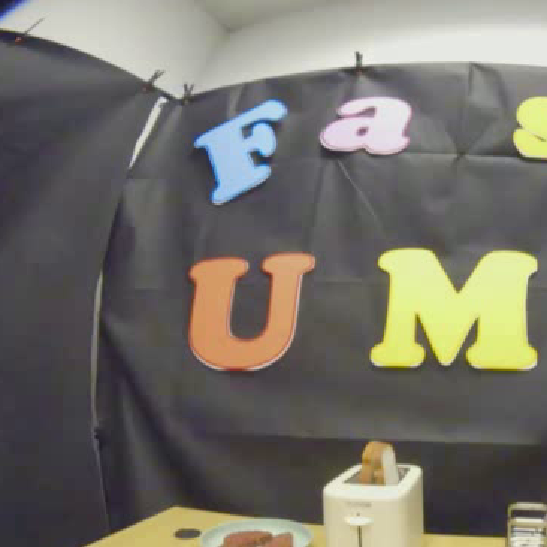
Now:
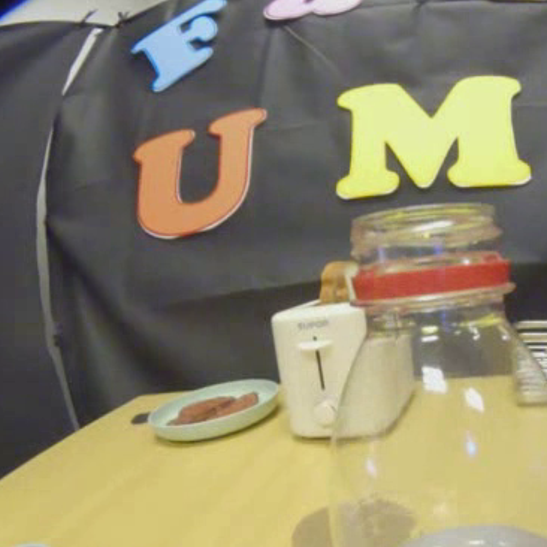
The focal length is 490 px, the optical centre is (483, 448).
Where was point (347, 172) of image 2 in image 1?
[381, 339]
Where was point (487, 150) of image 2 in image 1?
[502, 333]
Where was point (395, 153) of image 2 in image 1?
[423, 326]
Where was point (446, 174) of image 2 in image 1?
[465, 353]
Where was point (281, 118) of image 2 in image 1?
[328, 269]
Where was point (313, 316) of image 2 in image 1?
[358, 496]
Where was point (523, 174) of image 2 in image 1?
[530, 359]
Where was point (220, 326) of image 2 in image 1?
[259, 463]
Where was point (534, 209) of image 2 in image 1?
[536, 394]
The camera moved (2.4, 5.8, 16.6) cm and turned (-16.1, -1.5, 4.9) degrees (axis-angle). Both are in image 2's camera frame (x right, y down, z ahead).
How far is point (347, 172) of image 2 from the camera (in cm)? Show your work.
Same point in image 1: (381, 339)
Lens distortion: too large to triangulate
Depth: about 71.7 cm
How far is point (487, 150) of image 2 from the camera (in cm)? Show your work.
Same point in image 1: (502, 333)
Lens distortion: too large to triangulate
Depth: about 69.2 cm
